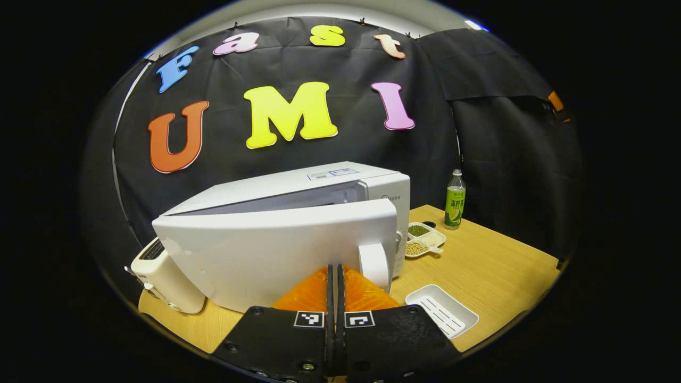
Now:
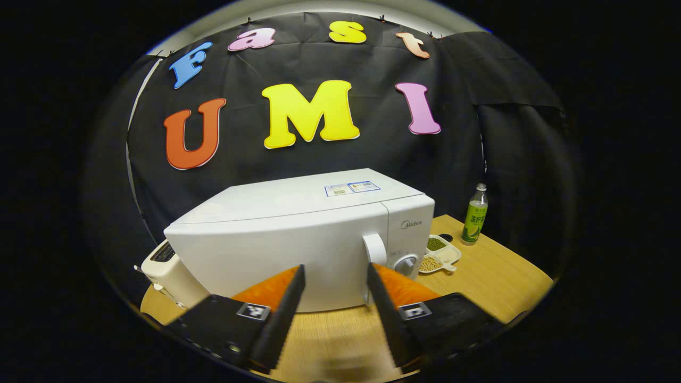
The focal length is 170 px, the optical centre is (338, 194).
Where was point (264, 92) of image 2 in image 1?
[246, 95]
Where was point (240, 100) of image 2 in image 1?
[222, 102]
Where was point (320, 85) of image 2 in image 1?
[299, 87]
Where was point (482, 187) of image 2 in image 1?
[458, 172]
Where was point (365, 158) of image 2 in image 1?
[344, 154]
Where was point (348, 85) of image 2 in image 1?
[326, 86]
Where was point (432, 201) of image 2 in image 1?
[407, 177]
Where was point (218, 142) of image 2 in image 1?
[201, 144]
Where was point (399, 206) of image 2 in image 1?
[378, 182]
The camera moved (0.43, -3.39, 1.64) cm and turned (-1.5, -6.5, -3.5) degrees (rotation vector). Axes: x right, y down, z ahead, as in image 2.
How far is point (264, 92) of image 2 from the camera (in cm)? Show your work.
Same point in image 1: (246, 95)
Lens distortion: too large to triangulate
Depth by eye: about 46.8 cm
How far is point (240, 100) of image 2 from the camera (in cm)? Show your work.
Same point in image 1: (222, 102)
Lens distortion: too large to triangulate
Depth by eye: about 44.7 cm
